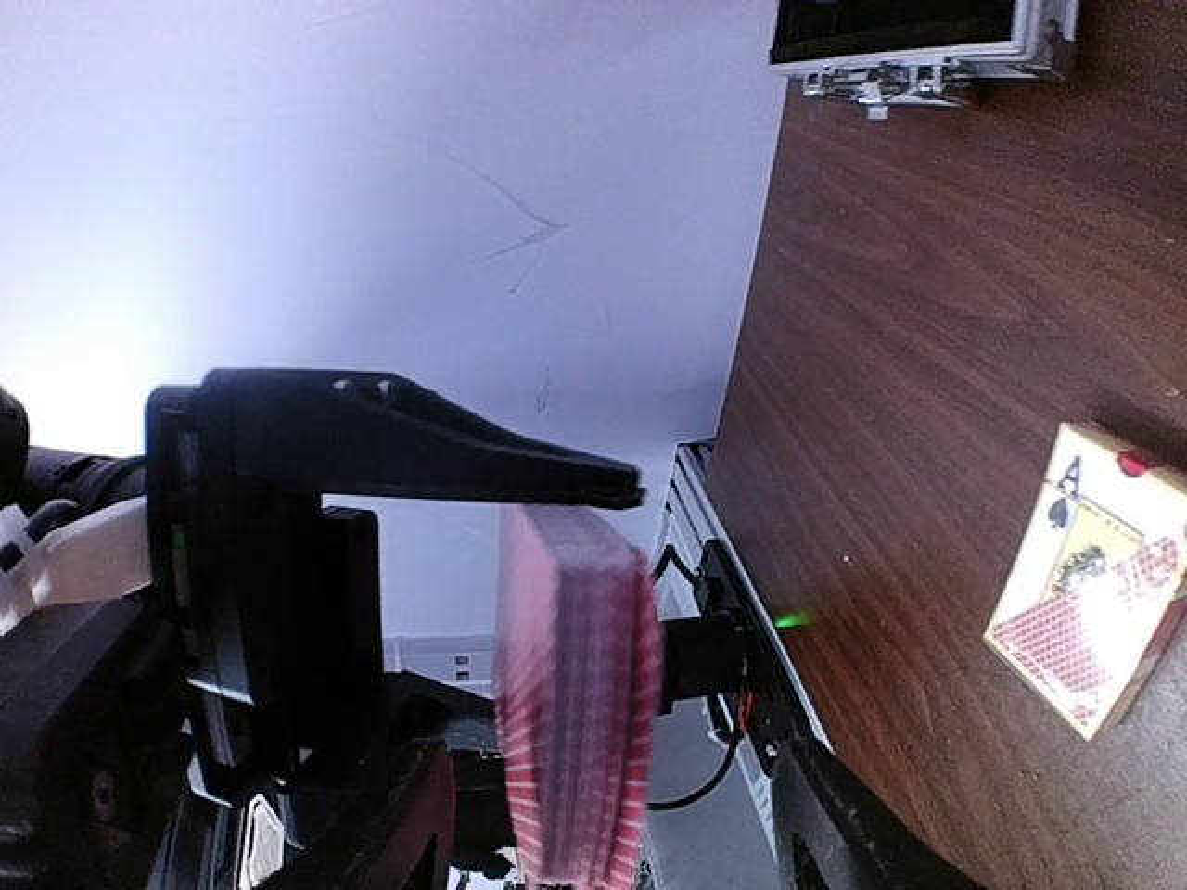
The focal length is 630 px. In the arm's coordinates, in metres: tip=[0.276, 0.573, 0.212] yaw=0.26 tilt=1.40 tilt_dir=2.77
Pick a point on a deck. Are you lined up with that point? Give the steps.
Deck: pixel (577, 686)
Spot straight below the gripper: (612, 777)
Offset right in the image ≈ 0.013 m, ignoring height (the point only appears left of the landing spot because of the viewpoint)
Offset up in the image ≈ 0.017 m
Image right, in the arm's axes = (cos(yaw), sin(yaw)) = (cos(0.26), sin(0.26)) = (0.966, 0.257)
Image up, in the arm's axes = (-sin(yaw), cos(yaw)) = (-0.257, 0.966)
Move = offset right × image right + offset up × image up = 0.013 × (0.966, 0.257) + 0.017 × (-0.257, 0.966) = (0.008, 0.020) m
New position = tip + move = (0.276, 0.573) + (0.008, 0.020) = (0.284, 0.593) m
Length of the move = √(0.008² + 0.020²) = 0.022 m
Lined up (within 0.02 m)? 0.022 ≥ 0.02, so no
